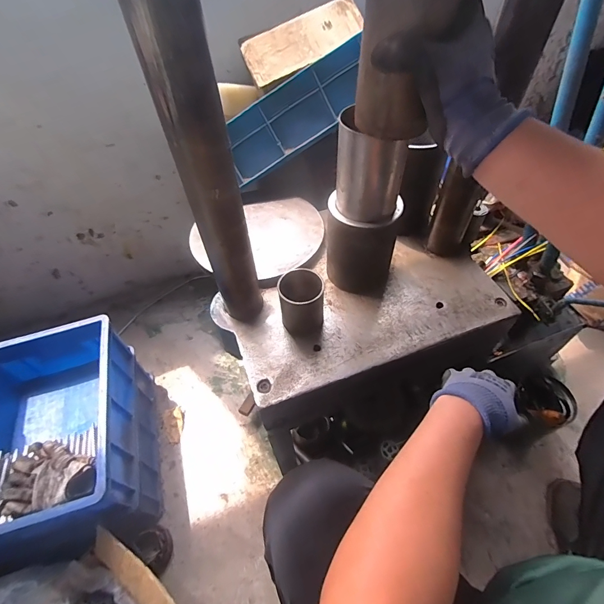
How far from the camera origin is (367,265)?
0.565 metres

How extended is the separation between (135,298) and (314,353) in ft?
2.898

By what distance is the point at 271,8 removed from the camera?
0.794m

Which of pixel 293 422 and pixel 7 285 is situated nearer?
pixel 293 422

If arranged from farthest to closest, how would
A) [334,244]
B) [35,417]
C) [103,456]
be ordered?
[35,417], [103,456], [334,244]

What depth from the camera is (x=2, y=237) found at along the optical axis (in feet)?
3.079

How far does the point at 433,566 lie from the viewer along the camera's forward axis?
0.298 m

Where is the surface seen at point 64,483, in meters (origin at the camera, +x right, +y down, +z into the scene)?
(-0.454, 0.347, 0.664)

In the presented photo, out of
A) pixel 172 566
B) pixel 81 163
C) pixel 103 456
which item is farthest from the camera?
pixel 81 163

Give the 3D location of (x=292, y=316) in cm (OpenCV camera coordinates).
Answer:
(-1.5, 2.3, 54.7)

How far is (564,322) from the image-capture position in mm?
778

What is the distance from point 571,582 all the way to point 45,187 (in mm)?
1240

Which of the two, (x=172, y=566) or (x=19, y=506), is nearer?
(x=19, y=506)

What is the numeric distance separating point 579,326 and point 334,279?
1.925 ft

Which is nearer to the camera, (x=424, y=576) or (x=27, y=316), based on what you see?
(x=424, y=576)

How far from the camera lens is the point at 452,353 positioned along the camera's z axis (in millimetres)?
800

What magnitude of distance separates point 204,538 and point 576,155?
3.024ft

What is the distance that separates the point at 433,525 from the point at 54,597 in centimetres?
72.2

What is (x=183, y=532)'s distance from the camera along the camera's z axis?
0.774 m

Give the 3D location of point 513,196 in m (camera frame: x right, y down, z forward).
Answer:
(0.202, -0.101, 0.332)

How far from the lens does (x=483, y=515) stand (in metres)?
0.765

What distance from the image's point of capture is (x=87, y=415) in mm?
821

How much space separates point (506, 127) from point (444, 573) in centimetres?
39.6
